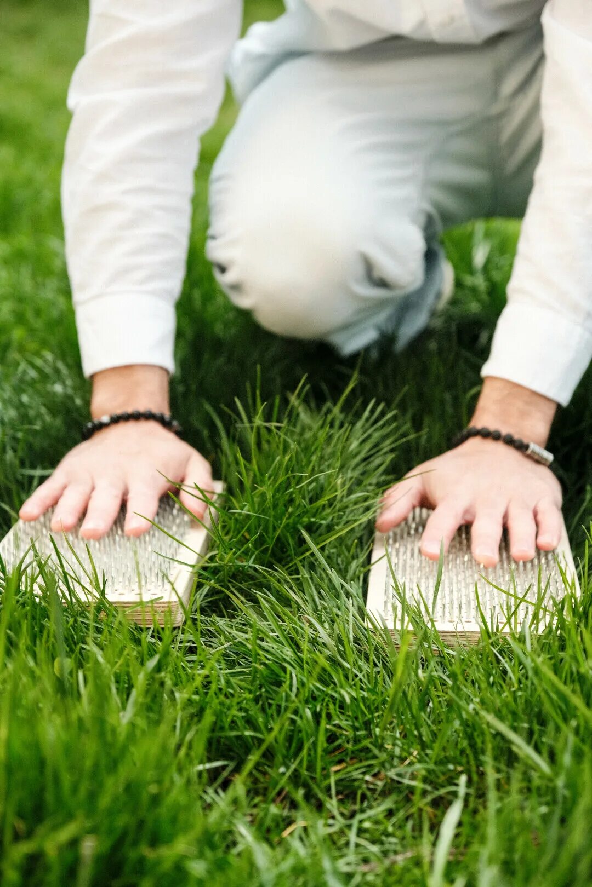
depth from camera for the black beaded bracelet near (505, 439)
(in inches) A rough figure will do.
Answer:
38 in.
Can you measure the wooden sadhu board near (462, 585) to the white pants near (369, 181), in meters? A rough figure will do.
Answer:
0.39 m.
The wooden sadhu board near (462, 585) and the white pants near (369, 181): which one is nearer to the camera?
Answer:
The wooden sadhu board.
